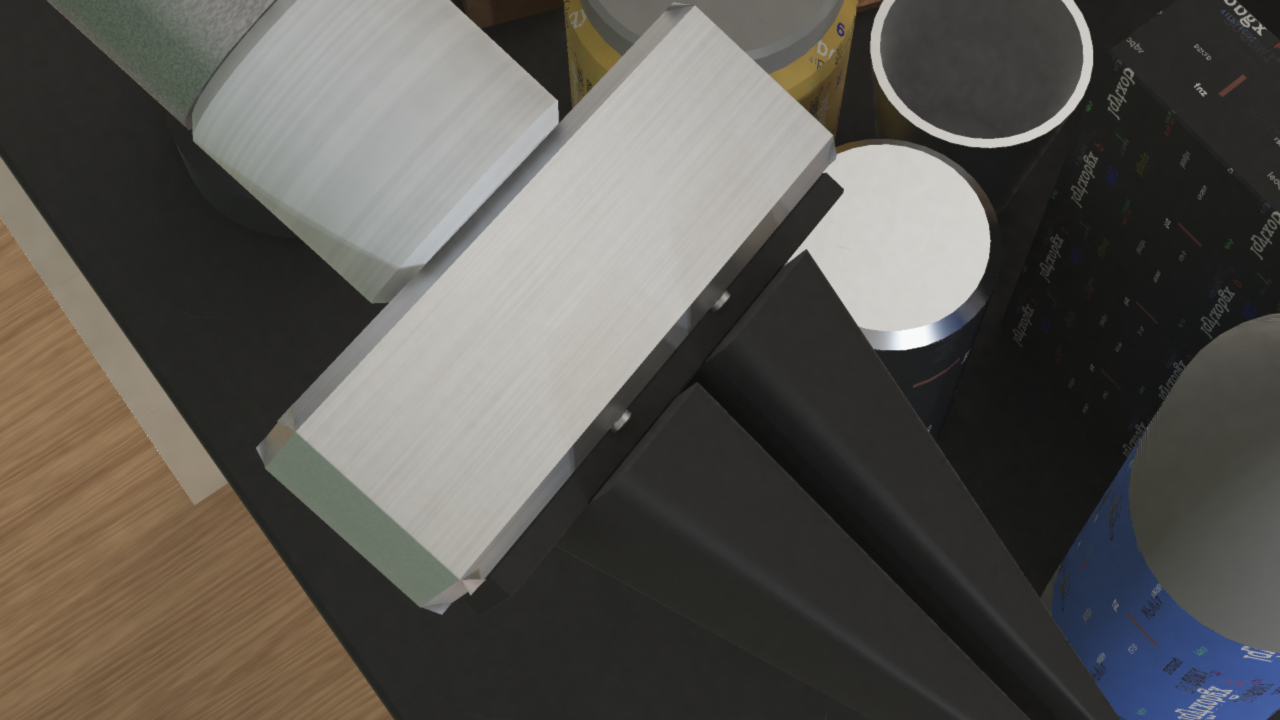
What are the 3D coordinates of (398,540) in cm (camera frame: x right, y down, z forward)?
(-4.3, 3.2, 36.7)

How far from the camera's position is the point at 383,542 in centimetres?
37.2

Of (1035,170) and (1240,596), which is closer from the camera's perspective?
(1240,596)

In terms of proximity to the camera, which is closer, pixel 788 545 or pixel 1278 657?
pixel 788 545

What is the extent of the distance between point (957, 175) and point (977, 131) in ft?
0.47

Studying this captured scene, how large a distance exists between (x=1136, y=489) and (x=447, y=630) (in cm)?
24.5

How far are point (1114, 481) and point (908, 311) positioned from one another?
0.07m

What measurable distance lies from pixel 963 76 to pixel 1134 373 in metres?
0.13

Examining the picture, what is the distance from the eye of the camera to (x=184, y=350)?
701mm

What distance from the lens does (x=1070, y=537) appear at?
2.210 ft

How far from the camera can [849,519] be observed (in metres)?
0.41

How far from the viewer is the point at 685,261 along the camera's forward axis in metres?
0.40

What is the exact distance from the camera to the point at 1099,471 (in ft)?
2.24

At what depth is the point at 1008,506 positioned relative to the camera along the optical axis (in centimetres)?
67.8

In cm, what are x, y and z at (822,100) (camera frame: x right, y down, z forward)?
(5.5, -7.8, 62.1)

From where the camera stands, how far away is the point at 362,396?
36.6 centimetres

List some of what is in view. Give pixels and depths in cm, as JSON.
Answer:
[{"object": "cup", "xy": [980, 81], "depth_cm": 71.2}]

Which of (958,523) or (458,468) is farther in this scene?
(958,523)
